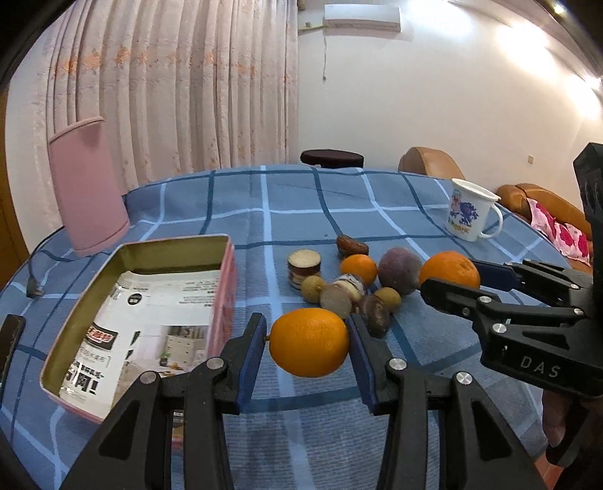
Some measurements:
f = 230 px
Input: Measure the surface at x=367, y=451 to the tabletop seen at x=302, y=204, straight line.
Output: 37.9 cm
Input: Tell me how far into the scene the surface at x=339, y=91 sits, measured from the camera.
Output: 202.1 cm
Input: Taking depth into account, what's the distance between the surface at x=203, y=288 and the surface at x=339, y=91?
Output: 263.4 cm
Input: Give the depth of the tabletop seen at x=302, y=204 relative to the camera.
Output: 41.0 cm
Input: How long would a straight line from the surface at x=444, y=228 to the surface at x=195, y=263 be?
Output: 42.9 cm
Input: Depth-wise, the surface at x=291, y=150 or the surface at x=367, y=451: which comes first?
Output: The surface at x=367, y=451
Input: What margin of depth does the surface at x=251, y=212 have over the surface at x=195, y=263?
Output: 12.7 cm
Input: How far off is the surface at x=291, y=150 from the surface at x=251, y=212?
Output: 226.2 cm
